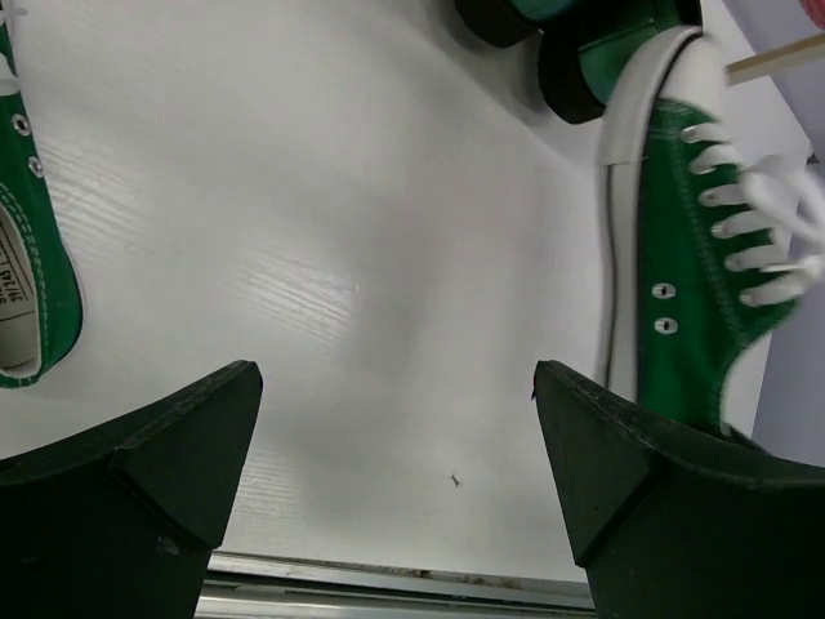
For this image, determine the depth of the green canvas sneaker seen at (700,277). Give it in mm. Tell me briefly.
Answer:
Somewhere near 247mm.
Give the lateral move that would center the gripper on the green canvas sneaker seen at (700,277). Give it in mm. Tell me briefly.
Answer:
146mm to the right.
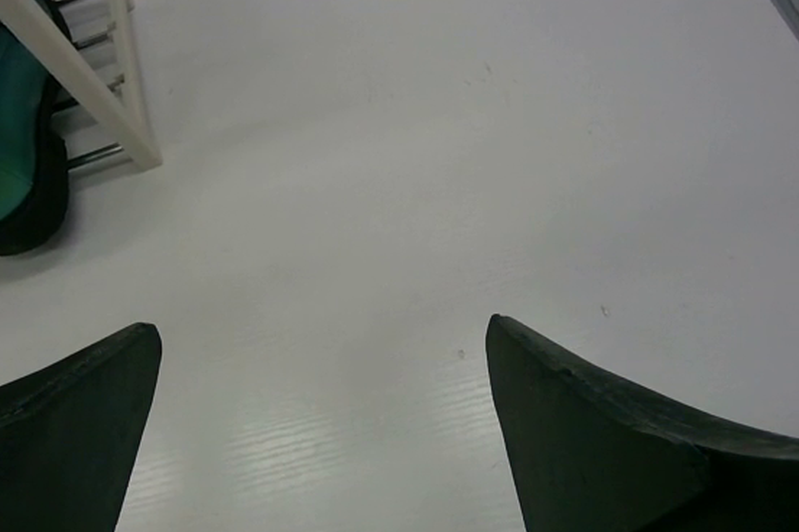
For this image, determine the depth of the chrome rod seen at (109,151). Give it in mm. Tell me briefly.
Answer:
Somewhere near 422mm.
Give the lateral move that would center the gripper on the chrome rod seen at (109,151). Give it in mm. Tell me briefly.
Answer:
165mm to the left.
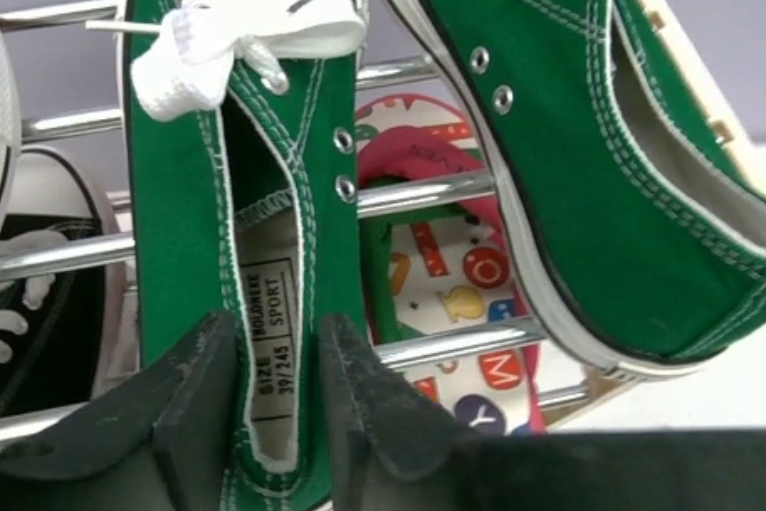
For this image, determine the depth of the chrome rod seen at (74,256). Give it in mm. Tell me briefly.
Answer:
Somewhere near 226mm.
Give the lateral move that would center the gripper on the black sneaker. Give it in mm. Tell me briefly.
Answer:
126mm to the left.
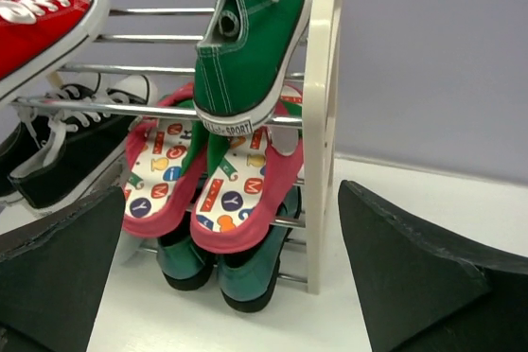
For this image, determine the depth of the green canvas sneaker seen at (258,22). Give it in mm. Tell me briefly.
Answer:
Somewhere near 302mm.
Give the lateral move that would center the gripper on the red-strapped printed flip-flop seen at (251,180). Give it in mm. Tell me briefly.
Answer:
15mm to the right.
